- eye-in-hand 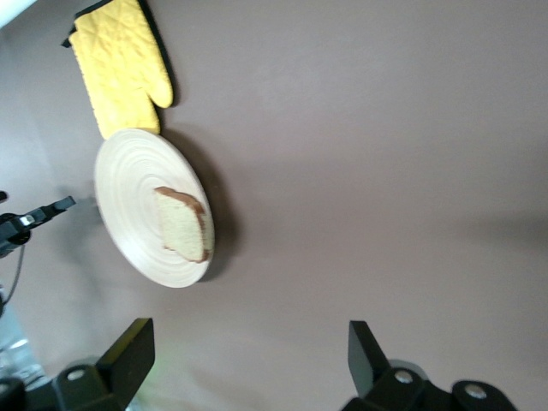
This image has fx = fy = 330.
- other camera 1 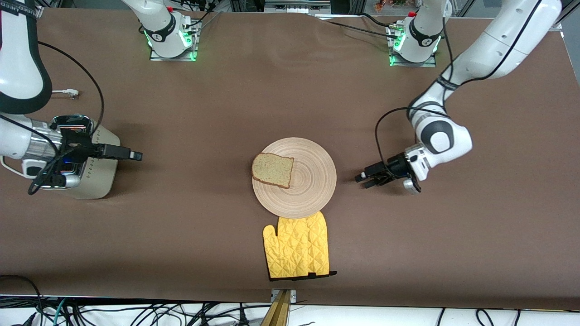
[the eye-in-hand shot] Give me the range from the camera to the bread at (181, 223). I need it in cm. 54.3 centimetres
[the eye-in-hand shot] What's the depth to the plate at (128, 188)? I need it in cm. 65.1 centimetres
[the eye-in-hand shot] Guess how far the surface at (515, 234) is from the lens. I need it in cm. 33.9 centimetres
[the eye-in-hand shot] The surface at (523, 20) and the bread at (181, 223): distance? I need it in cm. 48.8 centimetres
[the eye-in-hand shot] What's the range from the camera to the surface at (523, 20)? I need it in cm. 28.6 centimetres
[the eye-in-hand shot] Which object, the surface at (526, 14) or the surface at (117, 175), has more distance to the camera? the surface at (117, 175)
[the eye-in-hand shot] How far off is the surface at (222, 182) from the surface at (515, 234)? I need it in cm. 39.0 centimetres
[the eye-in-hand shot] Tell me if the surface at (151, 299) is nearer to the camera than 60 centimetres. no
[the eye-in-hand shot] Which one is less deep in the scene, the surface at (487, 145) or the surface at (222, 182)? the surface at (487, 145)
